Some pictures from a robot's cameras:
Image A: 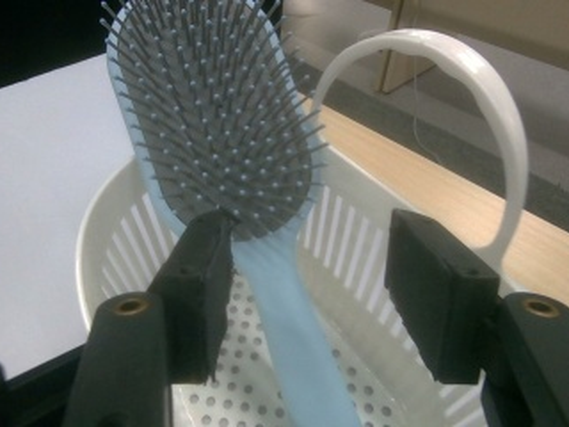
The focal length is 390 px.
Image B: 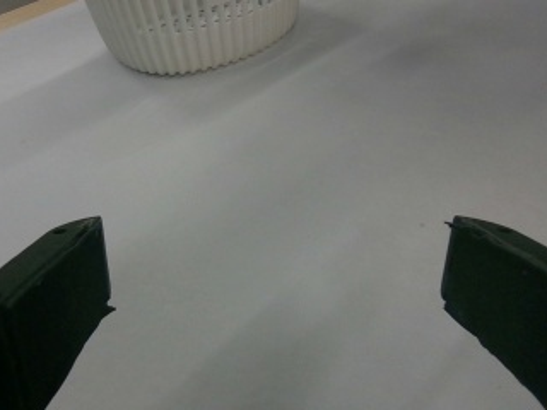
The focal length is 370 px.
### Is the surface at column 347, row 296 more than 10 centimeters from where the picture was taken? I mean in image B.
Yes

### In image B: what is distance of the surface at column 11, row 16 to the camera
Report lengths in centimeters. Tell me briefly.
33.9 centimeters.

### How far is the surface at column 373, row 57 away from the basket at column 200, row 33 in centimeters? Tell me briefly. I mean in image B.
Somewhere around 12.0 centimeters.

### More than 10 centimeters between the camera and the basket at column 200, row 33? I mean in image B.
Yes

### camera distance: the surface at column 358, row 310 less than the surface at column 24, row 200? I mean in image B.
Yes

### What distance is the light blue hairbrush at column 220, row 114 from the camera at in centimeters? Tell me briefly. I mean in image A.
About 14.2 centimeters.

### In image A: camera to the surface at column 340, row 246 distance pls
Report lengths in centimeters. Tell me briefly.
Roughly 19.4 centimeters from the viewpoint.

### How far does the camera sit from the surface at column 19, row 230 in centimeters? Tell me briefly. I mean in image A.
Around 26.5 centimeters.

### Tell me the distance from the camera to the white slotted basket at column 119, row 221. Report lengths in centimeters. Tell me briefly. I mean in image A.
Depth: 15.9 centimeters.

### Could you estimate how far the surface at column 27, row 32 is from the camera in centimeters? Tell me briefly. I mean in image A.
It's roughly 45.4 centimeters from the lens.

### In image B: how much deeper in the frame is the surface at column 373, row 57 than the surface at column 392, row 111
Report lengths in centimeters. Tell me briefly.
The surface at column 373, row 57 is 3.7 centimeters farther back.

